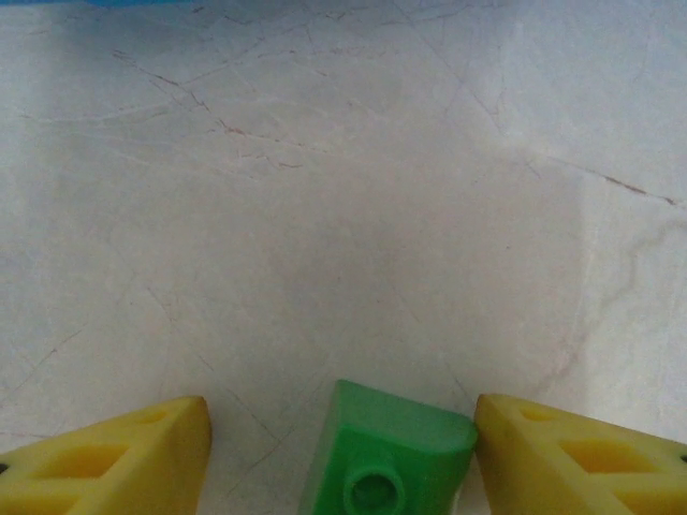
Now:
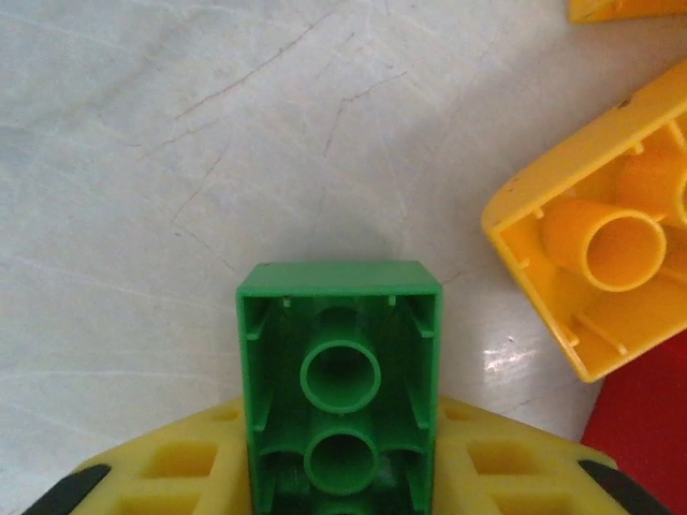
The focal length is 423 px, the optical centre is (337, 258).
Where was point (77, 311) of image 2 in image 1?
out of view
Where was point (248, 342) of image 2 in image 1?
moved
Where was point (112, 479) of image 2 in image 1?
on the gripper
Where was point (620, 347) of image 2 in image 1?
out of view
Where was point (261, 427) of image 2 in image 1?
on the gripper
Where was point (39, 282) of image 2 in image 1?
out of view
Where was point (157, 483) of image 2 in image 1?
on the gripper
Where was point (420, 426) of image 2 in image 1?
on the gripper
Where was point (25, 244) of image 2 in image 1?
out of view
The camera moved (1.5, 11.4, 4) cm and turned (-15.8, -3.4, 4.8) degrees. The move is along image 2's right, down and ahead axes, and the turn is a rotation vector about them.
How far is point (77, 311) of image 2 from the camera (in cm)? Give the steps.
Same point in image 1: out of view, so can't triangulate
Depth ≈ 9.3 cm
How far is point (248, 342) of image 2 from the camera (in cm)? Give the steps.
Same point in image 1: it moved, so can't triangulate
Depth ≈ 6.9 cm
